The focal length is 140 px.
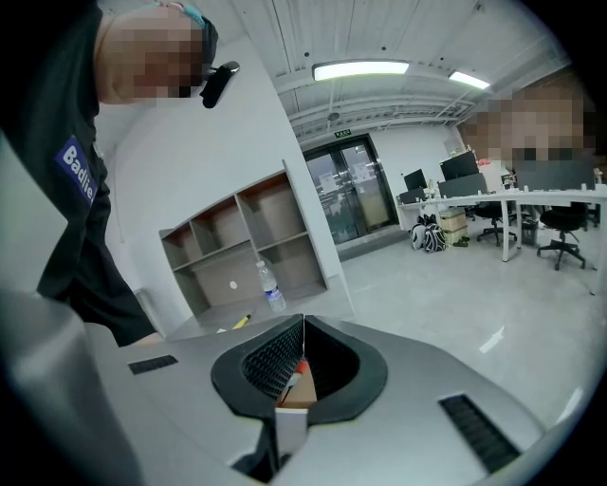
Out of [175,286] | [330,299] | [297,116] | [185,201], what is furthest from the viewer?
[297,116]

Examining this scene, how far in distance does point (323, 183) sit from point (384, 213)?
62.88 inches

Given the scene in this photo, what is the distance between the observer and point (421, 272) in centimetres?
153.0

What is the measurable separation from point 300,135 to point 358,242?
2.672 meters

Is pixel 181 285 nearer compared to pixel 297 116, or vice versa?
pixel 181 285

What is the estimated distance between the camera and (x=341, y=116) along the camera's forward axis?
2.275 metres

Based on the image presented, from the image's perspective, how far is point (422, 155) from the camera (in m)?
2.694

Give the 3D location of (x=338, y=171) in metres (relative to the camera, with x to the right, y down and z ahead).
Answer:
(0.748, -1.650, 3.059)

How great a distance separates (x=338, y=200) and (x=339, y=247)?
1068mm

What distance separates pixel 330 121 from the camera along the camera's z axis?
205.3cm

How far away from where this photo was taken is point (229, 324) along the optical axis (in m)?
0.570

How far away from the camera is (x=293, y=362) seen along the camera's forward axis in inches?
3.31

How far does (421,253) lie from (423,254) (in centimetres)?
6.0

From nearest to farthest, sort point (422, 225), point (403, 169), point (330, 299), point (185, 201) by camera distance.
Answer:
1. point (330, 299)
2. point (185, 201)
3. point (422, 225)
4. point (403, 169)

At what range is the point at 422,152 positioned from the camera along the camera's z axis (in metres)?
2.679

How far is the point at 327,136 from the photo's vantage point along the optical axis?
249.9 cm

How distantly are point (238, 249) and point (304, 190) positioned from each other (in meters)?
0.479

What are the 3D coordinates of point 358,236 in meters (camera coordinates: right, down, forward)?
(1.228, -0.147, 3.247)

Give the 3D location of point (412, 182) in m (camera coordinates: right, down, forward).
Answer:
(2.117, -1.201, 2.349)

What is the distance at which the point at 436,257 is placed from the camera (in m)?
1.653

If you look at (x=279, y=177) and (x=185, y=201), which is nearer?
(x=279, y=177)

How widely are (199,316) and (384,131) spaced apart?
15.075 feet

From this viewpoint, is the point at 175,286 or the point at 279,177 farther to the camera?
the point at 175,286
